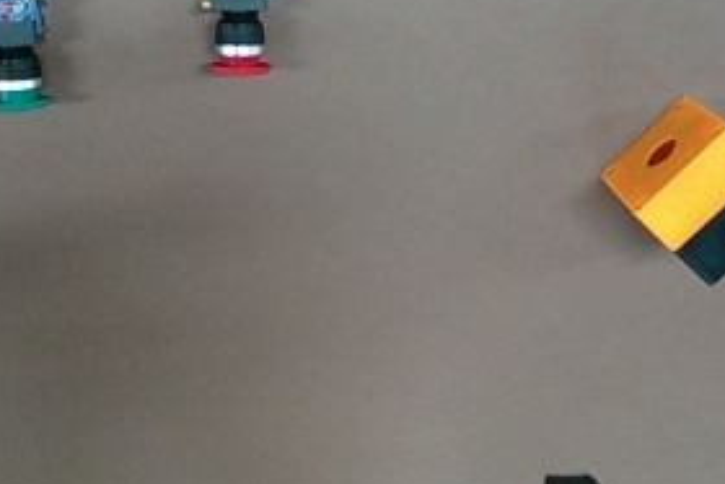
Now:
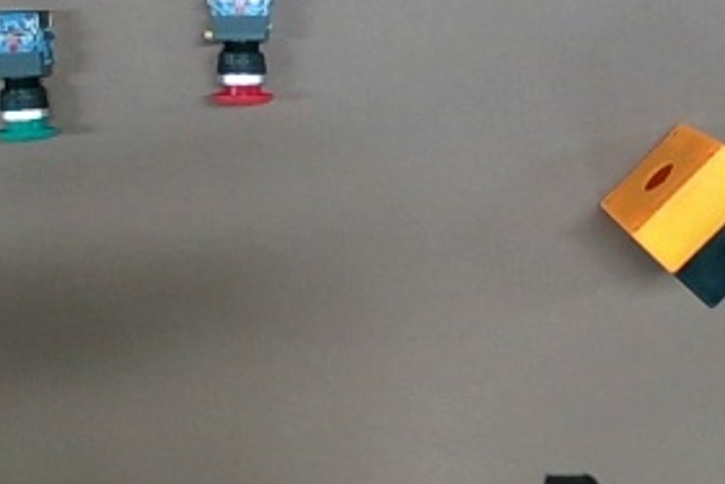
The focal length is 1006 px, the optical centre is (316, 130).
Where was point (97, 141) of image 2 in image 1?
[92, 110]
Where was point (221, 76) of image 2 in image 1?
[219, 46]
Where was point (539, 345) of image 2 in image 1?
[536, 314]
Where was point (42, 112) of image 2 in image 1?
[35, 82]
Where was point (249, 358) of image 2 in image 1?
[247, 325]
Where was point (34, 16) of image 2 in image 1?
out of view
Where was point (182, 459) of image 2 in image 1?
[179, 422]
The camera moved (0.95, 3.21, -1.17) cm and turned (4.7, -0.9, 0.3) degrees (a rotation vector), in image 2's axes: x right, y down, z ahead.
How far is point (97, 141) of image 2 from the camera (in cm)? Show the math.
Same point in image 1: (92, 110)
Lens distortion: small
Without the rotation = (92, 110) rotated by (-4.7, 0.9, -0.3) degrees = (108, 194)
Shift in y = 194 - 141 = 53 px
Pixels from centre = 194 - 130 = 64 px
Depth = (focal length · move down - pixels from centre · move ahead) / shift = (1006 · 3.21 - 64 · (-1.17)) / 53 = (3229.26 - (-74.88)) / 53 = 3304.14 / 53 = 62.3 cm
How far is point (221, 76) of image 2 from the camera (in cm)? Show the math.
Same point in image 1: (219, 46)
Lens distortion: small
Without the rotation = (219, 46) rotated by (-4.7, 0.9, -0.3) degrees = (235, 129)
Shift in y = 129 - 76 = 53 px
Pixels from centre = 129 - 130 = -1 px
Depth = (focal length · move down - pixels from centre · move ahead) / shift = (1006 · 3.21 - (-1) · (-1.17)) / 53 = (3229.26 - 1.17) / 53 = 3228.09 / 53 = 60.9 cm
